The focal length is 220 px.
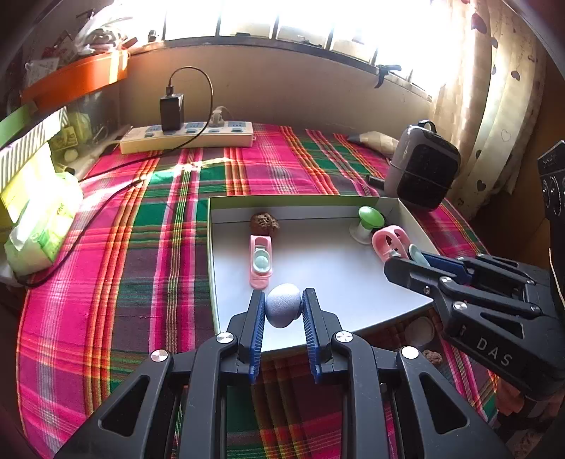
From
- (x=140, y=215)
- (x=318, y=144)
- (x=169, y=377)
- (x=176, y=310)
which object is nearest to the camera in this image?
(x=169, y=377)

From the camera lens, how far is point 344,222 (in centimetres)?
25.8

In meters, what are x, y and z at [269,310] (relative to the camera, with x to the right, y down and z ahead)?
(-0.007, 0.038, 0.112)

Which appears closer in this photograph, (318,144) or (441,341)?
(441,341)

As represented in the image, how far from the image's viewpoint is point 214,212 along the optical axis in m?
0.210

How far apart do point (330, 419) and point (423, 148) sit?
337 mm

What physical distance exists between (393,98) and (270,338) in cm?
68.1

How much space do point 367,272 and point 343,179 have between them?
0.575 feet

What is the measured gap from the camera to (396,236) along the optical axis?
0.136 meters

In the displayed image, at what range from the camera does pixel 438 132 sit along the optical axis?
43.2 cm

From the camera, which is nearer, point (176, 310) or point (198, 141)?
point (176, 310)

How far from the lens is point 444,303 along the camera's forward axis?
3.25 inches

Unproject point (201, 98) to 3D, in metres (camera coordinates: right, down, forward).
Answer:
(-0.199, -0.349, 0.427)

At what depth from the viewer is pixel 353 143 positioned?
1.581 feet

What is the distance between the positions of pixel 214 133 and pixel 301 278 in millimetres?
287

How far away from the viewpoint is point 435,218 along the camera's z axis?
32.7 cm

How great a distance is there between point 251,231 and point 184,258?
6.9cm

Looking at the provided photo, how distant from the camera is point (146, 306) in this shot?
0.150 m

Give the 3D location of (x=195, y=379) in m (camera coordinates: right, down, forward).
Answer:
(-0.028, 0.044, 0.055)

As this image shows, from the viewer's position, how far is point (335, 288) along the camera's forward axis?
194 millimetres

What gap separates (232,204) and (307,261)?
0.093 m

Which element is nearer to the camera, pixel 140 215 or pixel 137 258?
pixel 137 258

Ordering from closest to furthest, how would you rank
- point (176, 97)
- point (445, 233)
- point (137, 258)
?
point (137, 258), point (176, 97), point (445, 233)
